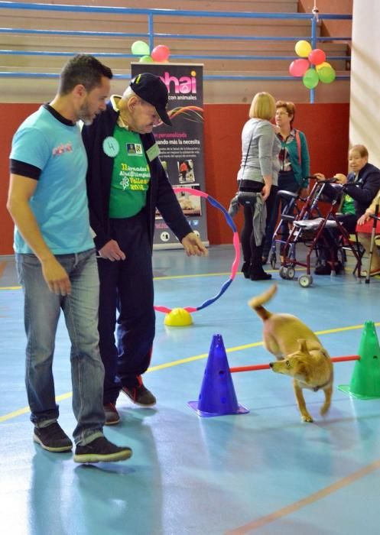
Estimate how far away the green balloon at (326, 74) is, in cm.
1076.6
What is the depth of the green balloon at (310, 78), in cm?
1082.0
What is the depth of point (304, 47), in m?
10.859
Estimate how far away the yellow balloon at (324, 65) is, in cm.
1081.2
